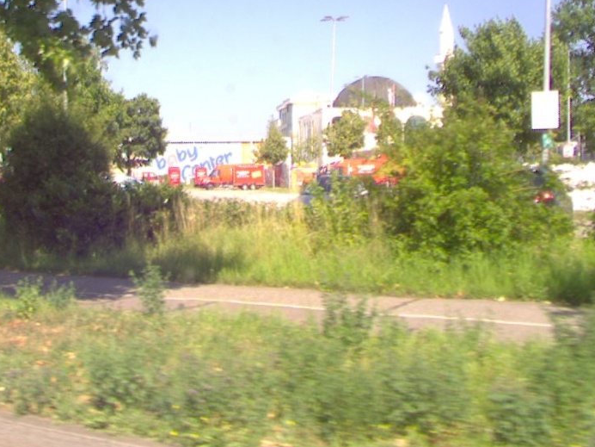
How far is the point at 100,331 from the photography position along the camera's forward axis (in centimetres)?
737

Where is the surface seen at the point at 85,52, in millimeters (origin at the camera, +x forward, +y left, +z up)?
(9547, 2465, 1916)

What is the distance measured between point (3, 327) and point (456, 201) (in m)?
7.20

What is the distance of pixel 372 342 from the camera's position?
22.5ft

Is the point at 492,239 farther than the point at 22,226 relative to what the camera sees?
No

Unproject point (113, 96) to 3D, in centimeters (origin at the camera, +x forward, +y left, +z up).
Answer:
(4493, 1001, 664)

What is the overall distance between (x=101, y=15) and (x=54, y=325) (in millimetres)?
4100

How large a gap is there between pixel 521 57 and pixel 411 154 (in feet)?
71.2

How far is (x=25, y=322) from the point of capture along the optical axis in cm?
824

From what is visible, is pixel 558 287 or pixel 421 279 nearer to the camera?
pixel 558 287

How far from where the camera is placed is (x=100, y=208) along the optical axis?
16.0 meters

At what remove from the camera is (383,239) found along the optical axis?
14.1 metres

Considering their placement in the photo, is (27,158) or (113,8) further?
(27,158)

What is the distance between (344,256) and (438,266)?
1407 millimetres

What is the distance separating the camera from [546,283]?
11741 millimetres

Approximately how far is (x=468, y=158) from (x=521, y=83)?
20.9m

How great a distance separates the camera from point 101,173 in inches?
718

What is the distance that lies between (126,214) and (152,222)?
1.73ft

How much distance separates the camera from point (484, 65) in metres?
33.3

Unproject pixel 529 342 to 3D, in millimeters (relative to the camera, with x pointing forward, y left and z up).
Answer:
(7699, -1941, -972)

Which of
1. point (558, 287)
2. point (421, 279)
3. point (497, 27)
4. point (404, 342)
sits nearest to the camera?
point (404, 342)

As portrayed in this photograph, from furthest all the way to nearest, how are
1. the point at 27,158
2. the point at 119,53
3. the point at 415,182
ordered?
the point at 27,158, the point at 415,182, the point at 119,53

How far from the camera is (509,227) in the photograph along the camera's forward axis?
12.8 metres
